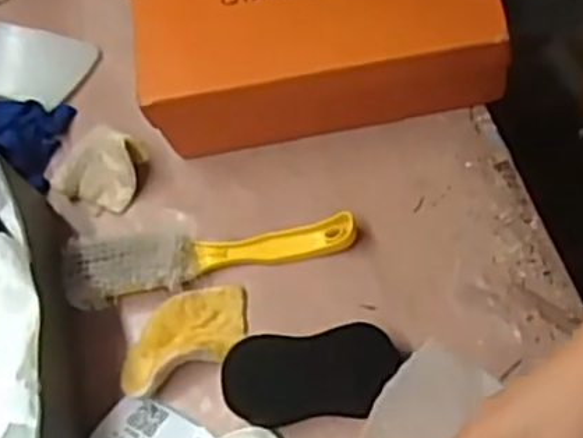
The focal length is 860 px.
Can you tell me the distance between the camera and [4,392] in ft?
2.00

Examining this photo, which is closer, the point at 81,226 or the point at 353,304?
the point at 353,304

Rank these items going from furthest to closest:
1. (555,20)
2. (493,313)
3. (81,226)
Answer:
(555,20) → (81,226) → (493,313)

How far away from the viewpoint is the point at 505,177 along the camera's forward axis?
2.266ft

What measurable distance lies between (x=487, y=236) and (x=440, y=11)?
0.582ft

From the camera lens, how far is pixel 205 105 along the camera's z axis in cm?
69.0

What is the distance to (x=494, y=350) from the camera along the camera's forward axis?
24.86 inches

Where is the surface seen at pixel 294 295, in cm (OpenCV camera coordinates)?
(0.4, 6.1, 69.2)

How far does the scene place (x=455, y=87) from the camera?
69.5 centimetres

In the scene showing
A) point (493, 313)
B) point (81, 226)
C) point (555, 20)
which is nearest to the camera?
point (493, 313)

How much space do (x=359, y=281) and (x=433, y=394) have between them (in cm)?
18.2

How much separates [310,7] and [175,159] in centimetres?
17.7

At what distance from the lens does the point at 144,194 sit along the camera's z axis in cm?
75.5

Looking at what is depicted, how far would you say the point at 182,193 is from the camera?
75.5cm

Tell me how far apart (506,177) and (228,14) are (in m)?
0.26

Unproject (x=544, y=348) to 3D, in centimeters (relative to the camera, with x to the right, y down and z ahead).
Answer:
(18.9, 9.7, 62.5)

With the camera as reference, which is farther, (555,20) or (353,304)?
(555,20)

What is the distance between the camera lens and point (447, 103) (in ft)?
2.36

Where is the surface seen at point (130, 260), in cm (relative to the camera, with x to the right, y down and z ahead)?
(-12.1, 3.2, 68.9)

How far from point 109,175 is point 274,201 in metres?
0.14

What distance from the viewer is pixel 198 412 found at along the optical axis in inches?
26.55

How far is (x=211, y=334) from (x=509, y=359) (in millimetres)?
230
